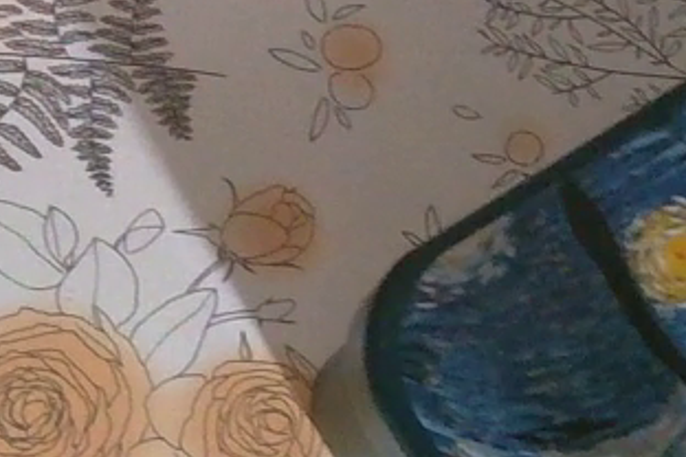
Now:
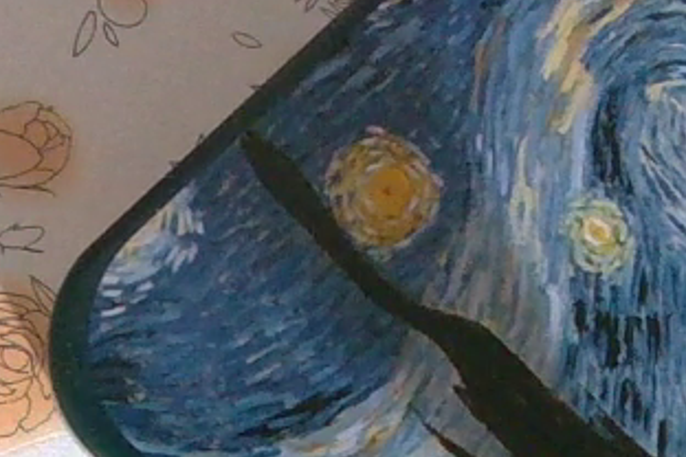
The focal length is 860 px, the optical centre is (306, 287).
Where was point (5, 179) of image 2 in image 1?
[258, 257]
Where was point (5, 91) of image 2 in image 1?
[253, 177]
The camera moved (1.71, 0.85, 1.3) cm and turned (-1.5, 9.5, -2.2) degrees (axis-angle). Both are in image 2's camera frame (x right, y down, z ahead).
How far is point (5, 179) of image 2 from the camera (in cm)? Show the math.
In image 1: (258, 257)
Lens distortion: small
With the camera's turn undone = (258, 257) rotated by (1.5, -9.5, 2.2) degrees = (114, 229)
Parallax in x = 114 − 5 = 109 px
Pixels from centre = 114 − 306 = -192 px
Depth = (focal length × move right − pixels from centre × move ahead) ÷ parallax = (860 × 1.71 − (-192) × 1.3) ÷ 109 = (1470.6 − (-249.6)) ÷ 109 = 1720.2 ÷ 109 = 15.8 cm
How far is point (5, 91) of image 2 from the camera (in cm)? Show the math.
In image 1: (253, 177)
Lens distortion: small
With the camera's turn undone = (253, 177) rotated by (1.5, -9.5, 2.2) degrees = (111, 146)
Parallax in x = 111 − 5 = 106 px
Pixels from centre = 111 − 306 = -195 px
Depth = (focal length × move right − pixels from centre × move ahead) ÷ parallax = (860 × 1.71 − (-195) × 1.3) ÷ 106 = (1470.6 − (-253.5)) ÷ 106 = 1724.1 ÷ 106 = 16.3 cm
